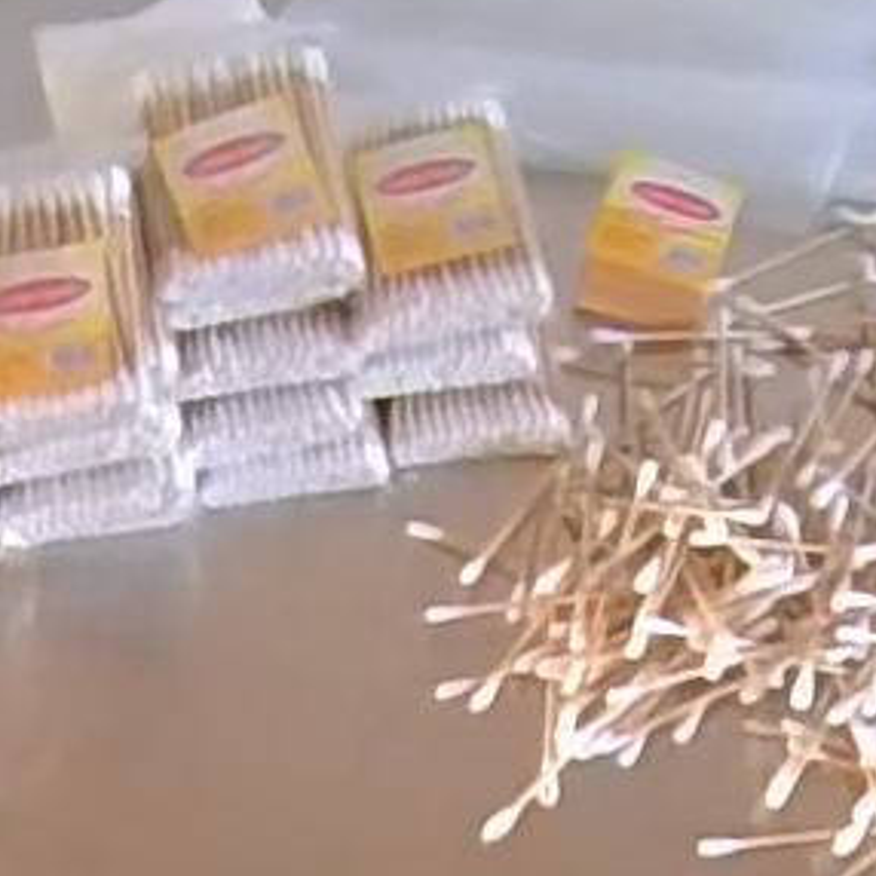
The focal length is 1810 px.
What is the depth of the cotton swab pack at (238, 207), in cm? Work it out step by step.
Edges: (217, 59), (267, 317)
True span ~ 7.5 cm
Span in pixels = sqrt((267 - 217)**2 + (317 - 59)**2) = 263 px
Distance from the camera = focal length * true span / span in pixels = 1810 * 7.5 / 263 = 51.6 cm
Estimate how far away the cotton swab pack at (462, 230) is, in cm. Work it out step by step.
Edges: (426, 117), (465, 337)
True span ~ 6.5 cm
Span in pixels = sqrt((465 - 426)**2 + (337 - 117)**2) = 223 px
Distance from the camera = focal length * true span / span in pixels = 1810 * 6.5 / 223 = 52.8 cm
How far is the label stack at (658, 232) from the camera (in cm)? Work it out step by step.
Edges: (676, 164), (628, 328)
True span ~ 5.4 cm
Span in pixels = sqrt((676 - 628)**2 + (328 - 164)**2) = 171 px
Distance from the camera = focal length * true span / span in pixels = 1810 * 5.4 / 171 = 57.2 cm
